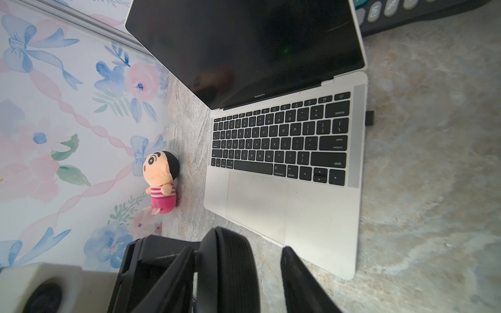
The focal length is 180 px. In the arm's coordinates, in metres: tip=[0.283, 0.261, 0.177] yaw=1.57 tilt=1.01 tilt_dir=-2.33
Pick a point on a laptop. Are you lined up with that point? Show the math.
Laptop: pixel (323, 216)
Going straight down, the gripper lands at: (240, 256)
Error right in the image ~ -0.026 m, after correcting for the viewing angle (in raw pixels, the point is right of the landing spot)
Error up in the image ~ 0.001 m
Image right, in the arm's axes = (cos(yaw), sin(yaw)) = (cos(1.57), sin(1.57)) = (0.001, 1.000)
Image up, in the arm's axes = (-sin(yaw), cos(yaw)) = (-1.000, 0.001)
Move = error right * image right + error up * image up = -0.026 * (0.001, 1.000) + 0.001 * (-1.000, 0.001) = (-0.001, -0.026) m
Target = tip + move = (0.283, 0.261) + (-0.001, -0.026) = (0.282, 0.235) m
Length of the move = sqrt((-0.001)**2 + (-0.026)**2) = 0.026 m
Lined up (within 0.02 m)? 0.026 >= 0.02, so no
